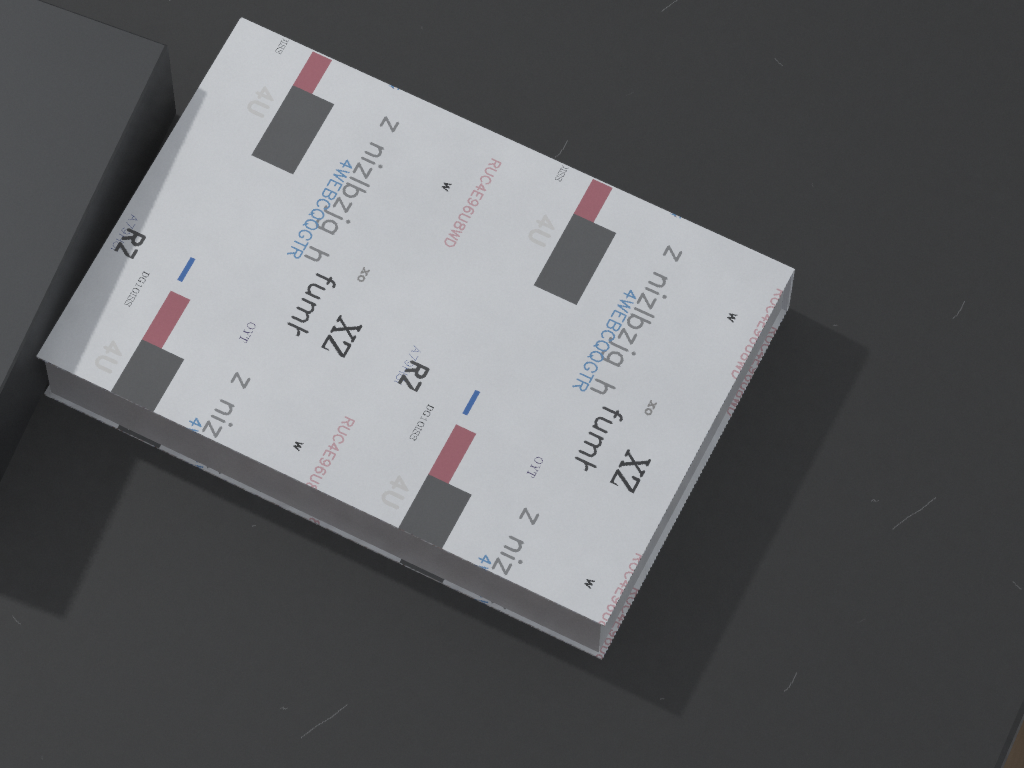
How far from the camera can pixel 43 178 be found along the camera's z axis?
155.6cm

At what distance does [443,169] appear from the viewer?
1.582 metres

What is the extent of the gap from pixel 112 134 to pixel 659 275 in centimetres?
19.4

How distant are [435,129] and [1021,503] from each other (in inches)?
9.49

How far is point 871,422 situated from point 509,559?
145 millimetres

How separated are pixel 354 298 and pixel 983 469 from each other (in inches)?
8.85

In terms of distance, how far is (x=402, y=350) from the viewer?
1.553 metres

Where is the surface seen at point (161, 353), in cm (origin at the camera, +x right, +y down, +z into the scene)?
(-11.9, -1.0, 155.2)

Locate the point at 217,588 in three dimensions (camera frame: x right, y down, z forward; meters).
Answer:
(-0.100, 0.070, 1.552)

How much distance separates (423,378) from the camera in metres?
1.549

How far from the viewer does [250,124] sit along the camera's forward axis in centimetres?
158.8

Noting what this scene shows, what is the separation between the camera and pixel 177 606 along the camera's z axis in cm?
154.9

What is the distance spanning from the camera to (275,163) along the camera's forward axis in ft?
5.190

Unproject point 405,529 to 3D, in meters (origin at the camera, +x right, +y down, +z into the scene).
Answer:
(-0.036, 0.049, 1.526)

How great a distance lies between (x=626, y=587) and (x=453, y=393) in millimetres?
88

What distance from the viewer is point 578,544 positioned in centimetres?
152.5

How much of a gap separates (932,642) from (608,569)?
0.116 meters

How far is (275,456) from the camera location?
153.7cm
